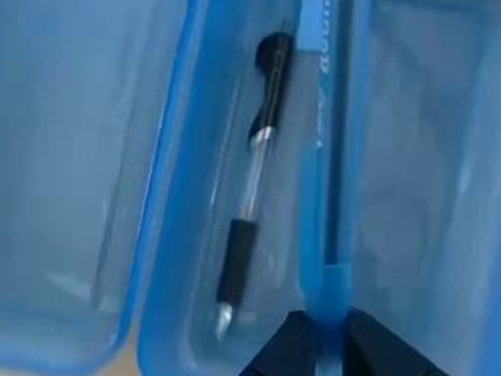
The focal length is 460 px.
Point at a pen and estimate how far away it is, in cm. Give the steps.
Pixel: (275, 47)
Edges: (217, 338), (278, 32)
Span in pixels = √((278 - 217)² + (338 - 32)²) = 312 px
True span ≈ 13.8 cm
Distance from the camera = focal length × true span / span in pixels = 460 × 13.8 / 312 = 20.3 cm
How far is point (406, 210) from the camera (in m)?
0.201
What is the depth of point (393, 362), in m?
0.077
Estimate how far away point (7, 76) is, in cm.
21.0
